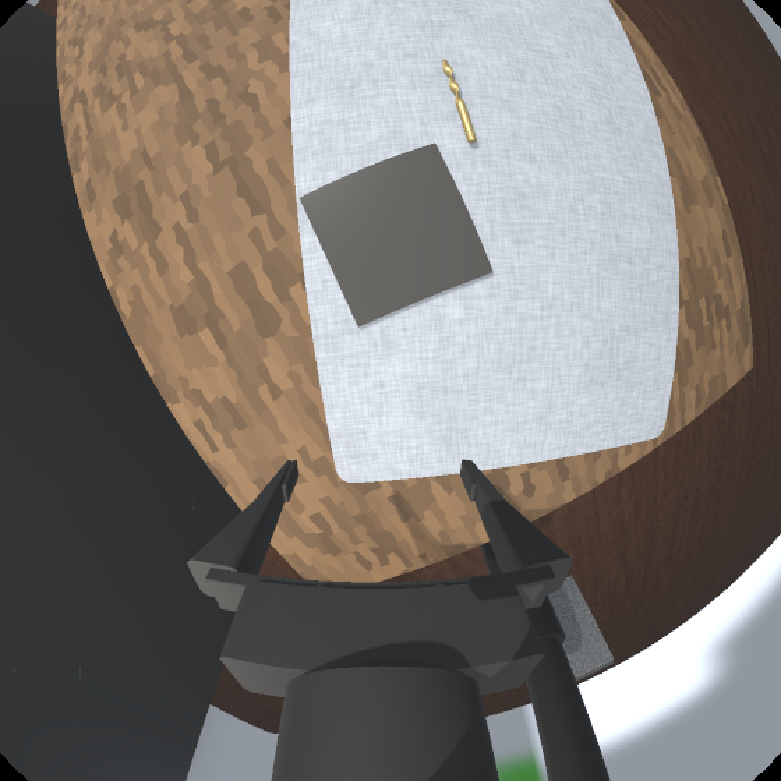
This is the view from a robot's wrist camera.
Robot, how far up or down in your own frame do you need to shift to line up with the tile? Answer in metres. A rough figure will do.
0.13 m up
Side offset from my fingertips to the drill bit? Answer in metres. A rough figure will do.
0.06 m right
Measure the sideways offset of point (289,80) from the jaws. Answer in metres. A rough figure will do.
0.07 m left
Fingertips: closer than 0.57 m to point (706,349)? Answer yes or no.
yes
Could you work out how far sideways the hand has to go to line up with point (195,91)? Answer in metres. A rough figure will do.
0.17 m left
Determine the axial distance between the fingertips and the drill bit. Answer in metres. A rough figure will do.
0.09 m
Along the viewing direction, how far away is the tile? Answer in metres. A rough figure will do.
0.22 m
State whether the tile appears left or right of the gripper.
right
